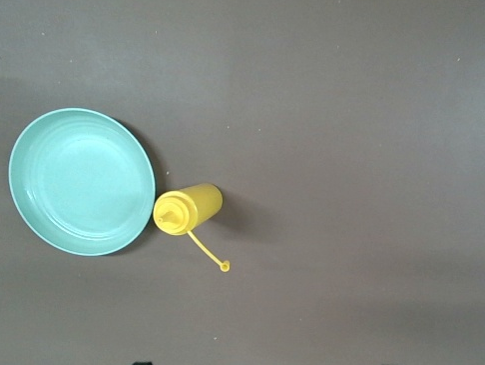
Guess how far the yellow squeeze bottle is from the lens. Answer in cm. Roughly 40.1 cm
Can you estimate how far the empty mint-green plate at (82, 181) is from the yellow squeeze bottle at (189, 209) (cm)? Roughly 23.7 cm
the empty mint-green plate how wide
Answer in cm. Roughly 20.0 cm
How far does the empty mint-green plate lie from the point of view of this shot (cm)? Roughly 53.6 cm
